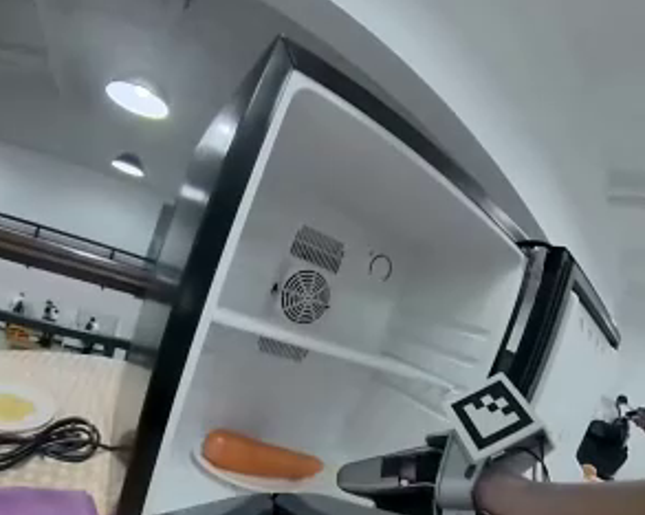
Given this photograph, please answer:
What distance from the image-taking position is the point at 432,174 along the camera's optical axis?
1.031ft

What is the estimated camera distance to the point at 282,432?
0.471 meters

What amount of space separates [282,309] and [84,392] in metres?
0.406

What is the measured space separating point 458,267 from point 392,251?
4.47 inches

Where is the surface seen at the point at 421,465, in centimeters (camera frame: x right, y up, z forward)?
(8.8, -16.8, 23.9)

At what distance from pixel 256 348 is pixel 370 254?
0.773 feet

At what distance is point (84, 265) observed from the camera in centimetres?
81.0

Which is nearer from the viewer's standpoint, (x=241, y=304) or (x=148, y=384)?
(x=148, y=384)

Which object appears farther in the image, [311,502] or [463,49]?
[463,49]

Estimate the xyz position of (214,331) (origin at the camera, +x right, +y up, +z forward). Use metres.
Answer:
(-0.143, -0.096, 0.419)

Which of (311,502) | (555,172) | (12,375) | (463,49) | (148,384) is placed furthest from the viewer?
(555,172)

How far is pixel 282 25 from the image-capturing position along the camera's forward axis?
2.277 m

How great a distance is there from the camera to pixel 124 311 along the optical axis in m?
3.917

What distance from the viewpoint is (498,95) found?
1.786 metres

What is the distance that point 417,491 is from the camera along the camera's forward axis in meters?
0.231

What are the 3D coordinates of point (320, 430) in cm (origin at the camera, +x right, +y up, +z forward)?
(0.2, -28.9, 50.9)

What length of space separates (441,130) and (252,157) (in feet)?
5.618

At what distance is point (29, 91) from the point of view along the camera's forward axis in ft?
9.741

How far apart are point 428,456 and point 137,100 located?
9.328 ft

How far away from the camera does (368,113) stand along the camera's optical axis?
0.898 ft

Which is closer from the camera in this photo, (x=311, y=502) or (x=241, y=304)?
(x=311, y=502)

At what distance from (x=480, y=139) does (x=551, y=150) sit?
3.234 feet

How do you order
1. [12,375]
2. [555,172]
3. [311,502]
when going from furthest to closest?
[555,172]
[12,375]
[311,502]
